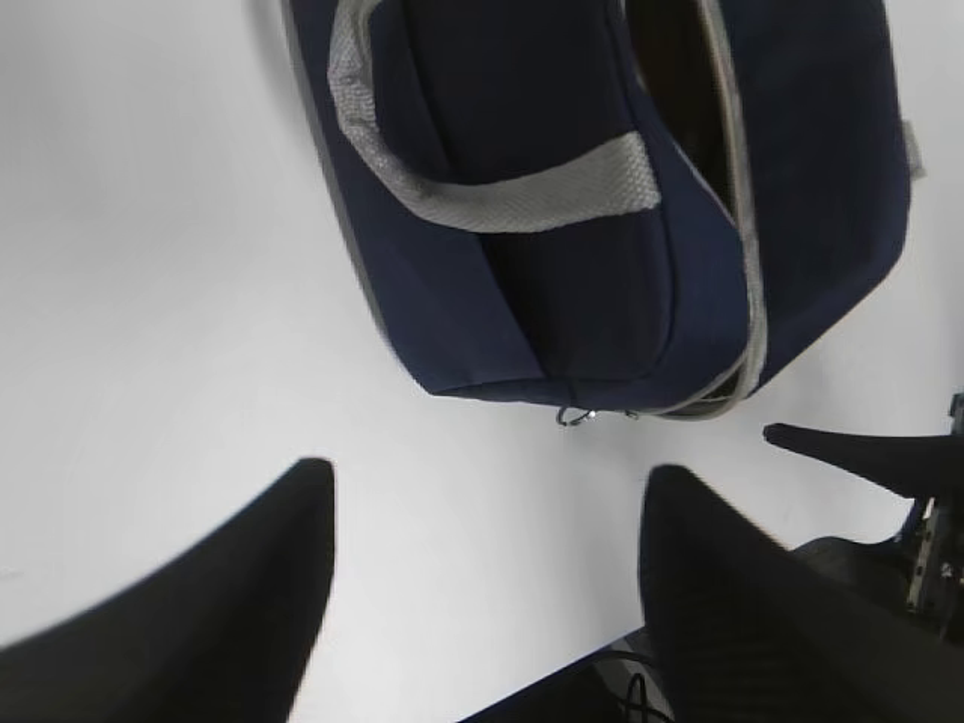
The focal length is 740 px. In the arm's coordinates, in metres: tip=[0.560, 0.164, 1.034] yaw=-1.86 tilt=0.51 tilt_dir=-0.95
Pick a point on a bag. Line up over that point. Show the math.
Bag: at (527, 256)
Spot straight below the gripper: (321, 417)
Gap right in the picture ≈ 0.043 m
Gap up in the picture ≈ 0.060 m
Picture right, in the arm's axes = (cos(yaw), sin(yaw)) = (cos(-1.86), sin(-1.86)) = (-0.285, -0.958)
Picture up, in the arm's axes = (-sin(yaw), cos(yaw)) = (0.958, -0.285)
Move = gap right * picture right + gap up * picture up = 0.043 * (-0.285, -0.958) + 0.060 * (0.958, -0.285) = (0.045, -0.058) m
Target = tip + move = (0.560, 0.164) + (0.045, -0.058) = (0.605, 0.106) m
Distance to move = sqrt(0.045^2 + (-0.058)^2) = 0.073 m
Already lined up (within 0.02 m)? 0.073 >= 0.02, so no
